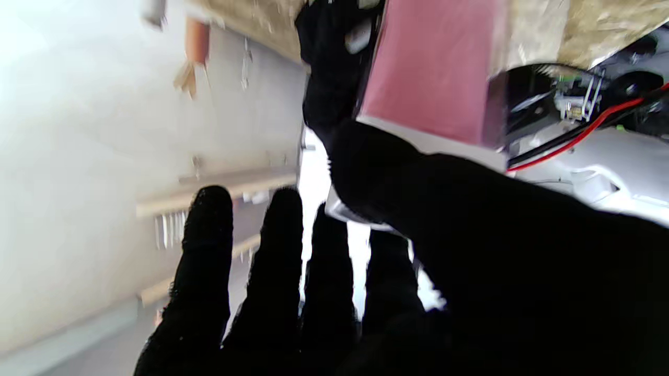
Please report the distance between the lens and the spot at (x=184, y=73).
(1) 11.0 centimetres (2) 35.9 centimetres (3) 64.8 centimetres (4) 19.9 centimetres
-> 3
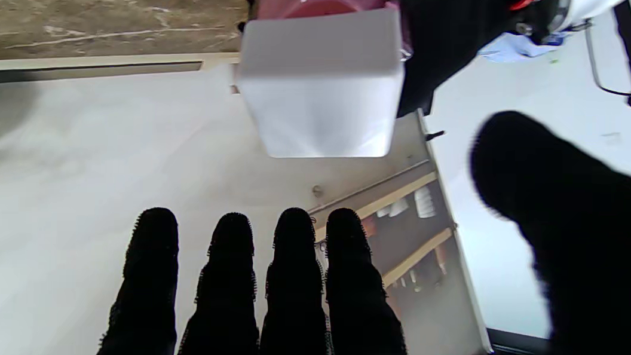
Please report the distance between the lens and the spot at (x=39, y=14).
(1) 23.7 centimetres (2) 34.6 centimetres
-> 2
